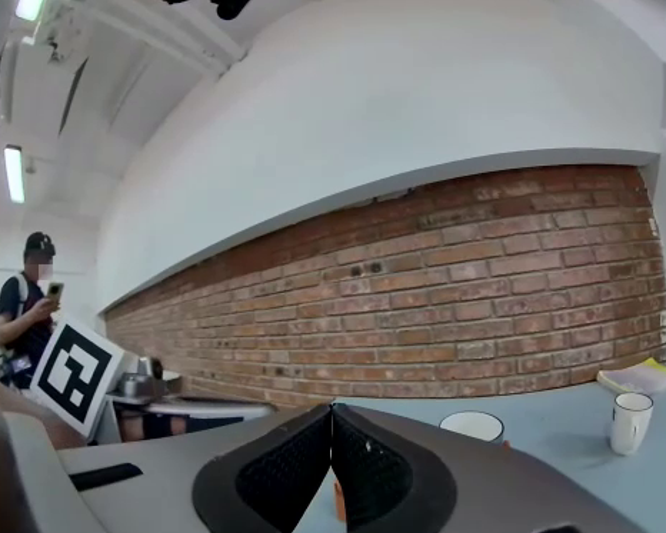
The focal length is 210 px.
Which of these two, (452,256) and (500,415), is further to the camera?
(452,256)

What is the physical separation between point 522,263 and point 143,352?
2.59 m

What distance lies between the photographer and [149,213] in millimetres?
1361

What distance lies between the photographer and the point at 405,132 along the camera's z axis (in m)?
0.58

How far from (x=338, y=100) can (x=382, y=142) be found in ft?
0.92

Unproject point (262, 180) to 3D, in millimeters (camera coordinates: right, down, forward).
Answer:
(-268, -334, 802)

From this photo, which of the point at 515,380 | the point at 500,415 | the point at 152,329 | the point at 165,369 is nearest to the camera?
the point at 500,415

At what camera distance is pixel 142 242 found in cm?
136.8

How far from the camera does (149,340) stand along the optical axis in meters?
1.44

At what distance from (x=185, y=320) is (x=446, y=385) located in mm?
1420

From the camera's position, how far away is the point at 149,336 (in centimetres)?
143.7

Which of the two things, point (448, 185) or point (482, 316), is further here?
point (448, 185)

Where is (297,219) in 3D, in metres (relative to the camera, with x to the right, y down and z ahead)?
(-0.126, -0.174, 0.789)

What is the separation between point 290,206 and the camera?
28.32 inches

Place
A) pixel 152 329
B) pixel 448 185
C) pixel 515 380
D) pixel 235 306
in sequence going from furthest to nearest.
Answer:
pixel 152 329 → pixel 235 306 → pixel 448 185 → pixel 515 380

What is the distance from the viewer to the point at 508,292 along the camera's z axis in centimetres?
52.0

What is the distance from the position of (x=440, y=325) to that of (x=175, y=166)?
175.3 cm

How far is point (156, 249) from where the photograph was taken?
1.20 m

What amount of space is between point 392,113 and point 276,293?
2.493 feet

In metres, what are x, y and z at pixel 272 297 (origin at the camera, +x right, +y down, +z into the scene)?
(-0.252, 0.127, 0.872)

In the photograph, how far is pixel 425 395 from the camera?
566mm

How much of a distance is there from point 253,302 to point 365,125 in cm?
80.3

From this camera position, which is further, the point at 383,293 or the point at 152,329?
the point at 152,329
